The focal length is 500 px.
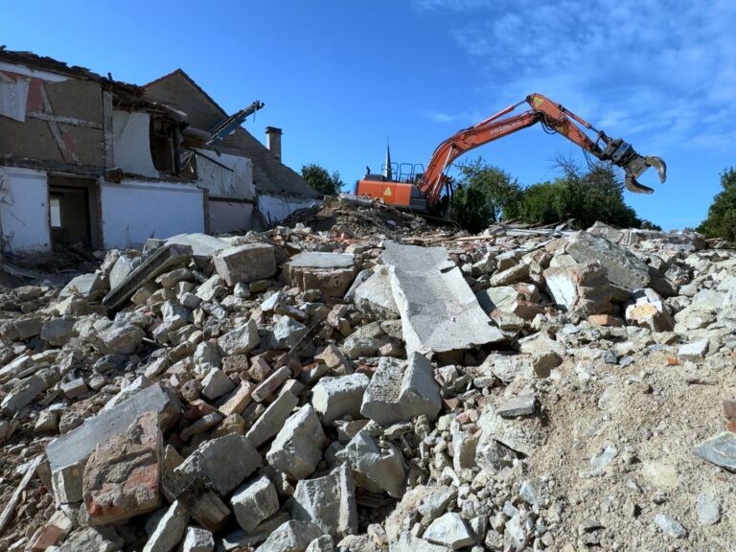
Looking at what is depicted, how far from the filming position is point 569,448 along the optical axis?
269cm

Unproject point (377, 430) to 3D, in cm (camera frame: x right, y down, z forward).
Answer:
(6, 100, 327)

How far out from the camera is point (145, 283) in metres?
6.08

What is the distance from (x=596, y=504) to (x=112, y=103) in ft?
43.3

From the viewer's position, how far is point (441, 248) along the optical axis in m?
6.00

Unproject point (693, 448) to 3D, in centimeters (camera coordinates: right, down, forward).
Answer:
(163, 86, 242)

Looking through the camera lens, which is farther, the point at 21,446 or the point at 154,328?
the point at 154,328

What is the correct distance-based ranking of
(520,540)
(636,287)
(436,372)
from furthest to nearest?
1. (636,287)
2. (436,372)
3. (520,540)

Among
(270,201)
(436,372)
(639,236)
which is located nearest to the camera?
(436,372)

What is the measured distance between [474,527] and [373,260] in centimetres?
387

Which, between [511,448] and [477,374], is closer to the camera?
[511,448]

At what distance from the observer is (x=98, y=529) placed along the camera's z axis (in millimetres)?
3041

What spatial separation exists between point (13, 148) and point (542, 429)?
1153 centimetres

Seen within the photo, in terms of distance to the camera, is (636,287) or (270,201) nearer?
(636,287)

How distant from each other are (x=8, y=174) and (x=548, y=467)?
1144cm

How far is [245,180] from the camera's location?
16732 millimetres

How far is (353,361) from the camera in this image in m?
4.15

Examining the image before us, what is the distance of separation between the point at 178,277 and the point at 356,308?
7.46 ft

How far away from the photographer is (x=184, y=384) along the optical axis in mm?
4074

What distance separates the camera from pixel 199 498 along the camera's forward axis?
9.79ft

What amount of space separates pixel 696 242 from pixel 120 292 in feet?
25.7

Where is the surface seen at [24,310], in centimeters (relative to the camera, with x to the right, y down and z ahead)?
(-476, 47, 731)

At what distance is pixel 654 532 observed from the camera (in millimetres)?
2116
